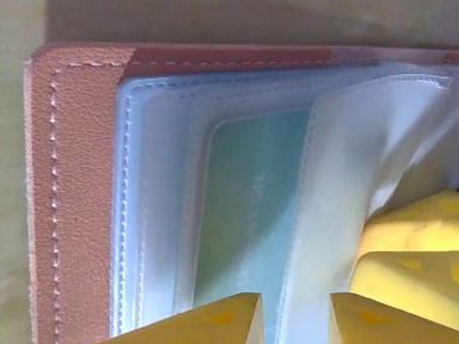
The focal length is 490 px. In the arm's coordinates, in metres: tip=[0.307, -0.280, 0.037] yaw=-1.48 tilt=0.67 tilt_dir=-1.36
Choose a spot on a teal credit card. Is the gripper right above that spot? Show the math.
Teal credit card: at (246, 196)
Where the gripper would land: (251, 246)
Gap right in the image: about -0.001 m
Gap up in the image: about 0.013 m
Image right, in the arm's axes = (cos(yaw), sin(yaw)) = (cos(-1.48), sin(-1.48)) = (0.091, -0.996)
Image up, in the arm's axes = (-sin(yaw), cos(yaw)) = (0.996, 0.091)
Move = gap right * image right + gap up * image up = -0.001 * (0.091, -0.996) + 0.013 * (0.996, 0.091) = (0.013, 0.002) m
Target = tip + move = (0.307, -0.280) + (0.013, 0.002) = (0.320, -0.278) m
Distance to move = sqrt(0.013^2 + 0.002^2) = 0.013 m
Lined up (within 0.02 m)? 0.013 < 0.02, so yes
